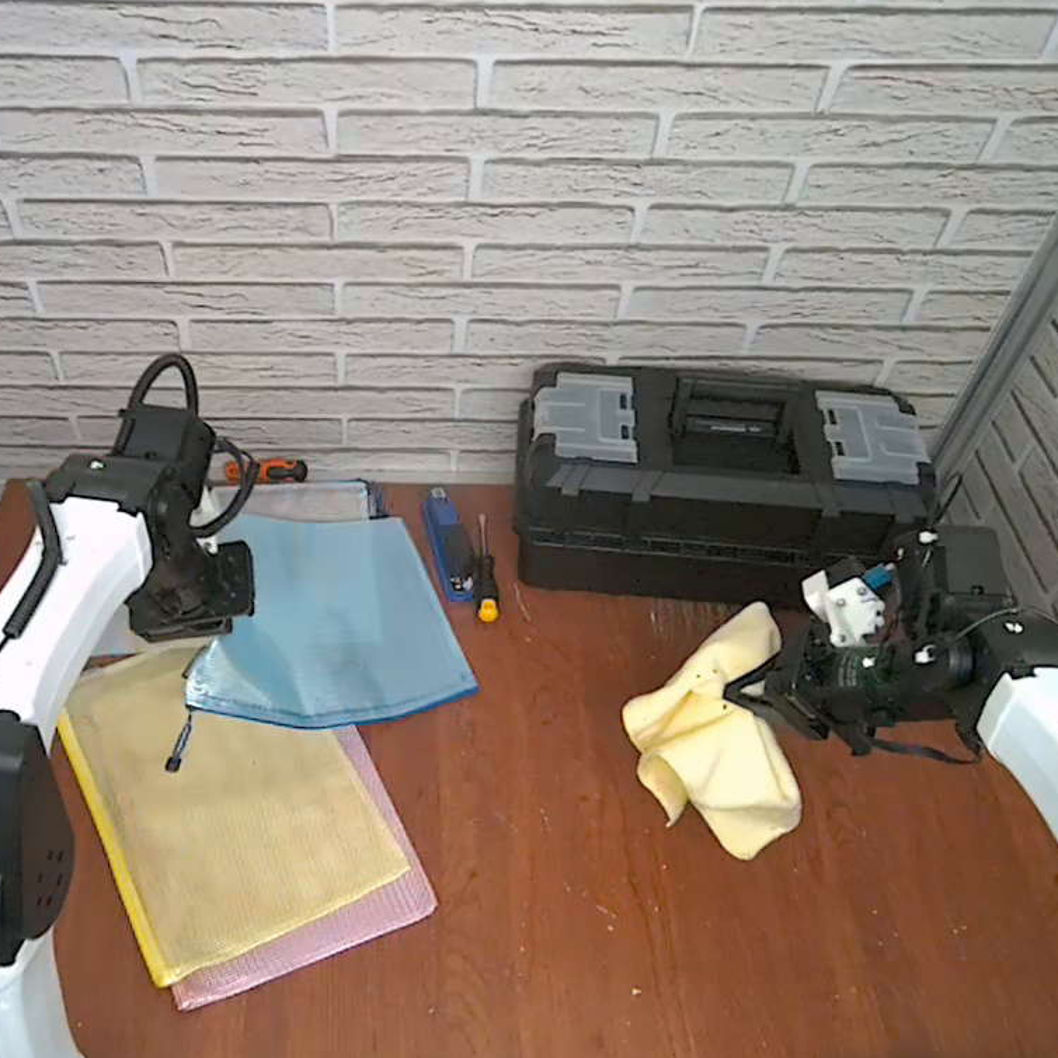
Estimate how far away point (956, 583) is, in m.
0.662
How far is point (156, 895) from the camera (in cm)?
90.3
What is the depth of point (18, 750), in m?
0.487
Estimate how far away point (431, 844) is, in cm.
93.9
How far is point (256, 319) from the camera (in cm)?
110.6
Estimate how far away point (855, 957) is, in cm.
87.6
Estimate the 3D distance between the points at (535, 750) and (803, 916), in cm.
27.9
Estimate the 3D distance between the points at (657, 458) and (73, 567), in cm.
62.3
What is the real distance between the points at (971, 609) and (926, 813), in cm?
38.6
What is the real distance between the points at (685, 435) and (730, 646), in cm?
28.6
